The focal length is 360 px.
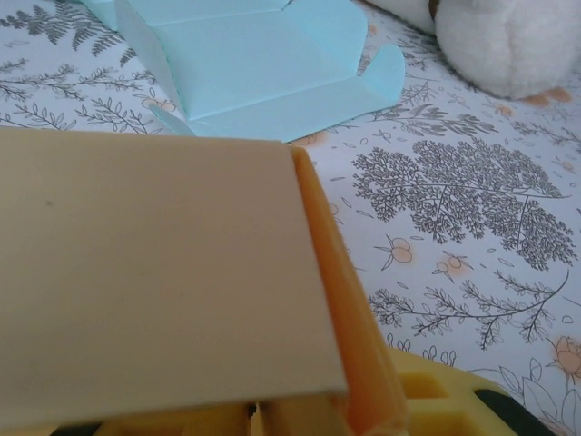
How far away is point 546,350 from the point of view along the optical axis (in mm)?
168

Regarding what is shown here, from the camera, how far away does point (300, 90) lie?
24.6cm

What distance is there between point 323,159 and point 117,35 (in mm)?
167

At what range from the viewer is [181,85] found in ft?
0.730

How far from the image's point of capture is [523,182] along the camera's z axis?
24.2 centimetres

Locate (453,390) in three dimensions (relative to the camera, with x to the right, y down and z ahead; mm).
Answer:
(29, 31, 63)

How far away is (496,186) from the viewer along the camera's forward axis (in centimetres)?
23.3

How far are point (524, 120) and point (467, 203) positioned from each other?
0.440 ft

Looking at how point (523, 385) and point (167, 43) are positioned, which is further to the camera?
point (167, 43)

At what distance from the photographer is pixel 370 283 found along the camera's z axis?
16.8 centimetres

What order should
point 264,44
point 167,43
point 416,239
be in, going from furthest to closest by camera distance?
point 264,44 → point 167,43 → point 416,239

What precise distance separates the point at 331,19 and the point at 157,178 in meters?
0.263

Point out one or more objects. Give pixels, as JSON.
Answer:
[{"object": "paper box", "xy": [154, 272]}]

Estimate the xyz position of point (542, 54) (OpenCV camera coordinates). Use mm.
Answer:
(182, -119, 255)

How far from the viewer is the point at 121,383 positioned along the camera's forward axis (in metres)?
0.049

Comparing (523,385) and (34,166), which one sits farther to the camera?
(523,385)

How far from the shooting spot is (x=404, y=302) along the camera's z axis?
0.167 m

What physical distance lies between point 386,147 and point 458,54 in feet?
0.415
